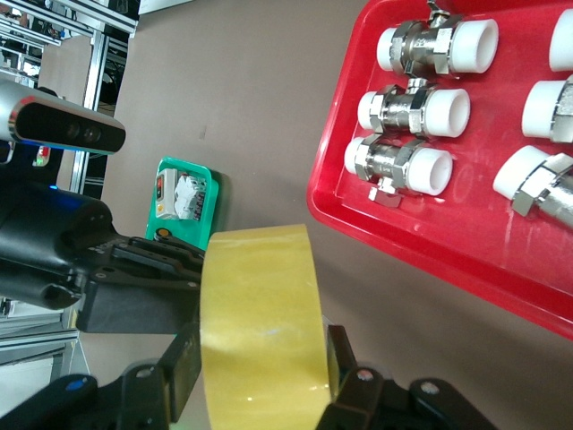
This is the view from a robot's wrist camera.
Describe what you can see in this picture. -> A black robot gripper holds a roll of yellow tape above a grey-brown surface, with a red tray of metal fittings with white ends and a small green tray holding a few items nearby.
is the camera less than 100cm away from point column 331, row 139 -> Yes
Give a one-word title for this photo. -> Gripping
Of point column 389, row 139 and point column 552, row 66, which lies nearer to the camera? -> Point column 552, row 66
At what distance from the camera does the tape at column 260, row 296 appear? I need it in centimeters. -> 13.9cm
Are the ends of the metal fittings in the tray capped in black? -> No, their ends are white.
